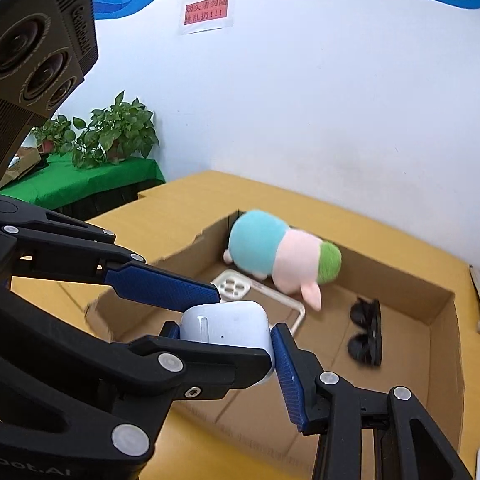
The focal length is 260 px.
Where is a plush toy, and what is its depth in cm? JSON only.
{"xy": [263, 247], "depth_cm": 38.3}
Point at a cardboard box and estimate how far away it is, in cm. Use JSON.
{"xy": [419, 322], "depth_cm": 35.7}
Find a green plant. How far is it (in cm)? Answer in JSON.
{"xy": [119, 131], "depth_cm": 97.8}
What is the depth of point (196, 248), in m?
0.401
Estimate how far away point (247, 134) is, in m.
0.882
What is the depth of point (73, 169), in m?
1.070
